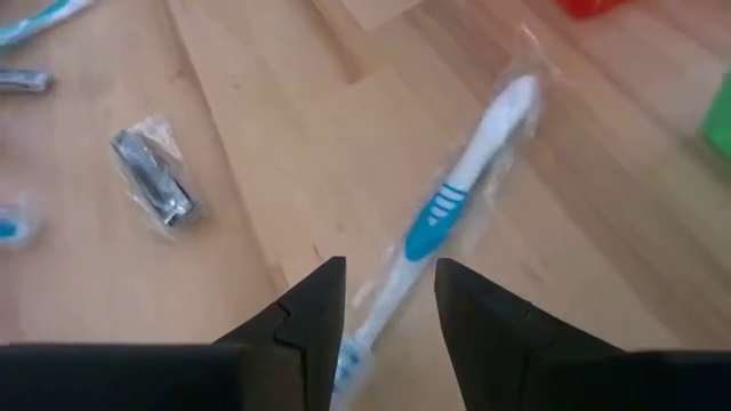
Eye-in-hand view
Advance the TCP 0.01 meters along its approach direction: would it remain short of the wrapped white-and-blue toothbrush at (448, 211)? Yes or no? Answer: Yes.
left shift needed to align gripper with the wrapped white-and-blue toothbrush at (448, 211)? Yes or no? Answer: No.
